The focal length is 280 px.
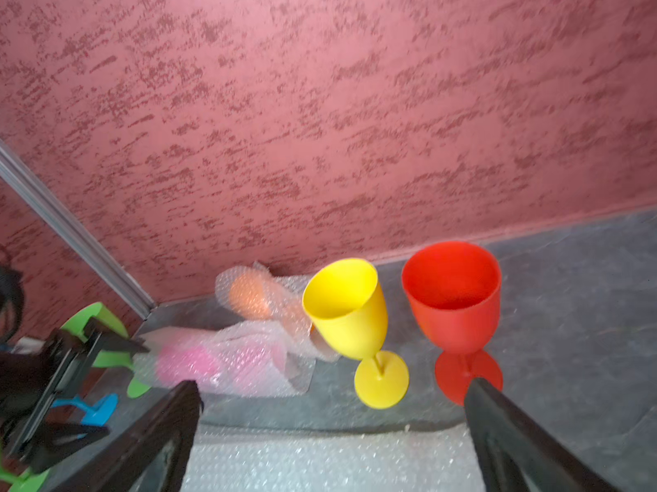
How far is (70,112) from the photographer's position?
49.9 cm

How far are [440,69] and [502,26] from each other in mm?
80

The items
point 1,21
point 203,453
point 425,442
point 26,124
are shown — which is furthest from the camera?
point 26,124

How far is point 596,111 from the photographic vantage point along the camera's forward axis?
38.6 cm

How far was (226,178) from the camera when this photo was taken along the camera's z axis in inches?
20.70

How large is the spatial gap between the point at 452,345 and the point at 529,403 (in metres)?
0.13

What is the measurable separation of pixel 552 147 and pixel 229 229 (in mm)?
595

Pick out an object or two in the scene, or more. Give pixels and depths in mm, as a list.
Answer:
- red goblet [450, 294]: 306 mm

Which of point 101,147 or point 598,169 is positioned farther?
point 101,147

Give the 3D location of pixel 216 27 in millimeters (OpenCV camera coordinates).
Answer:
(-160, -290, 386)

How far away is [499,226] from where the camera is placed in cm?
50.6

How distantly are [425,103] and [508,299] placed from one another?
29.2 centimetres

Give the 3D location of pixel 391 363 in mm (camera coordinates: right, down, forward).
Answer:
(87, 152, 387)

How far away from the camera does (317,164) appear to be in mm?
483

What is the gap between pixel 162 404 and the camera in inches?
3.09

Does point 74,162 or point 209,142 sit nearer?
point 209,142

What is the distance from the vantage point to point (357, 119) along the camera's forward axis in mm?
431

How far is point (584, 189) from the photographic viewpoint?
448 millimetres
